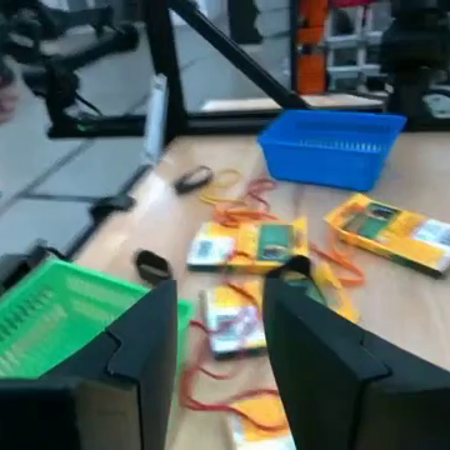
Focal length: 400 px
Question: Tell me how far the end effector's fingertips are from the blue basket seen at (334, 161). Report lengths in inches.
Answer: About 16.1 inches.

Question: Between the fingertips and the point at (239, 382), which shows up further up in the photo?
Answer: In the photo, the fingertips appear further up.

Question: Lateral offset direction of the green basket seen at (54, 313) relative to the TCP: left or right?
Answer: Pretty sure it's left.

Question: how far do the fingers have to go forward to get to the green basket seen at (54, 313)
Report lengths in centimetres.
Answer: 20.9 centimetres or so.

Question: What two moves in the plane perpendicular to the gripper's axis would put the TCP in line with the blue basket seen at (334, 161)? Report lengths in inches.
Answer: It's 6.7 inches to the right and 1.5 inches down in the gripper's frame.

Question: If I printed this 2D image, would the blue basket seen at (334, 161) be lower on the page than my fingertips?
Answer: No.

